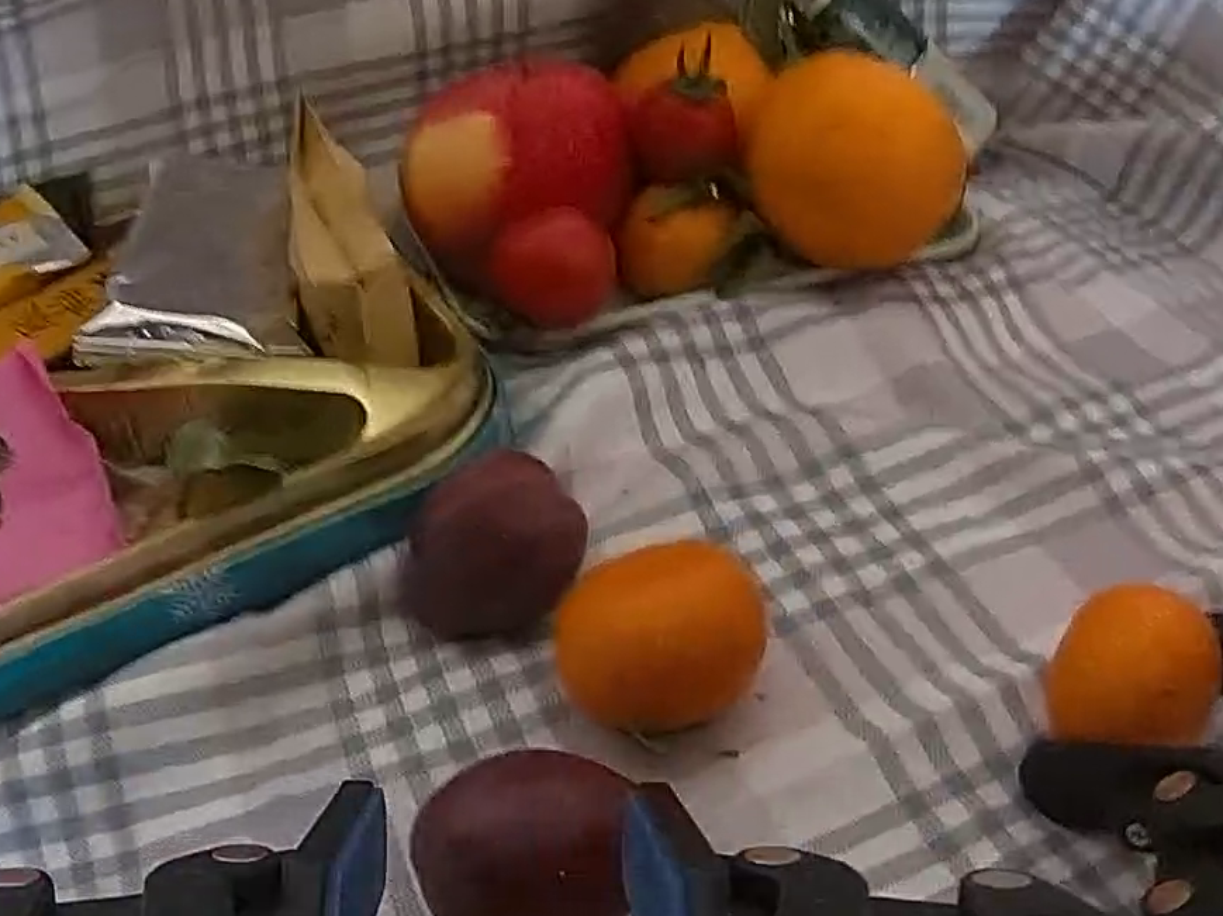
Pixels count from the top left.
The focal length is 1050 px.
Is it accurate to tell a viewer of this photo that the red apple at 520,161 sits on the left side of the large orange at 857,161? yes
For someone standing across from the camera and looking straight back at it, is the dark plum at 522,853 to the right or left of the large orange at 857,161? right
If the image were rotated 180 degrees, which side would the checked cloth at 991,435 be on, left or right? left
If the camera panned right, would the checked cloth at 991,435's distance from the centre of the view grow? no
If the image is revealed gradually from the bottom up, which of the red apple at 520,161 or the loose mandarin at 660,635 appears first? the loose mandarin
